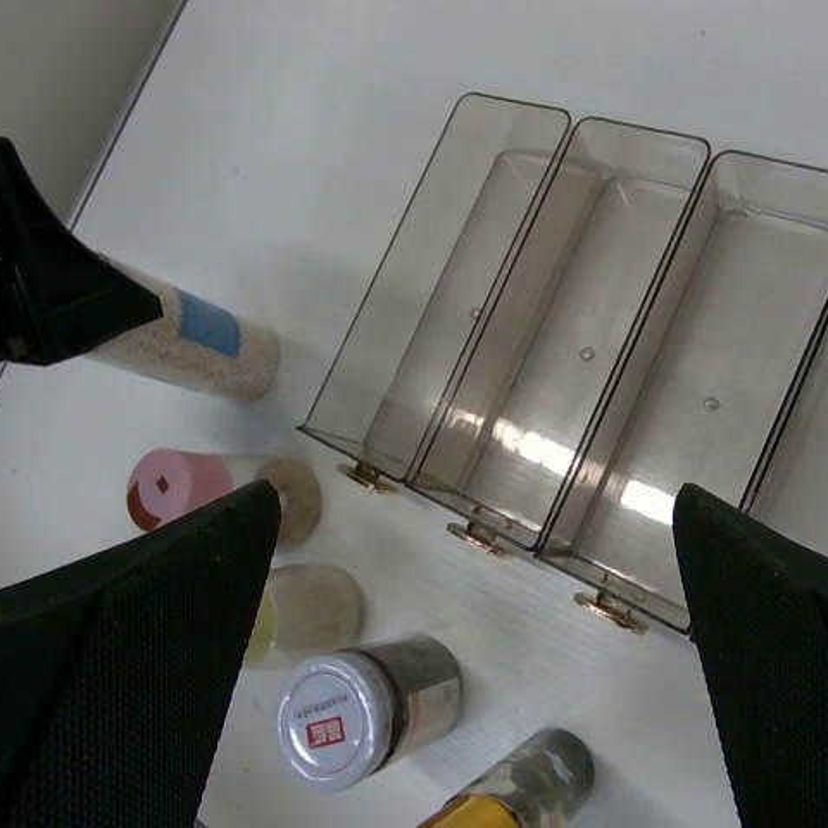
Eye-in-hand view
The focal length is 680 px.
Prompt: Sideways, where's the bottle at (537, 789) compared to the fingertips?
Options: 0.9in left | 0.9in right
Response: 0.9in right

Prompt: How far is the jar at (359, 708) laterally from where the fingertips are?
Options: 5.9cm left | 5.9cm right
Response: 5.9cm left

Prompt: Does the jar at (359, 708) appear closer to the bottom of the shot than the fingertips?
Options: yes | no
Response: yes

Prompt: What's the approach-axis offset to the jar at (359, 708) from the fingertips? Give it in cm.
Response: 1.3cm.

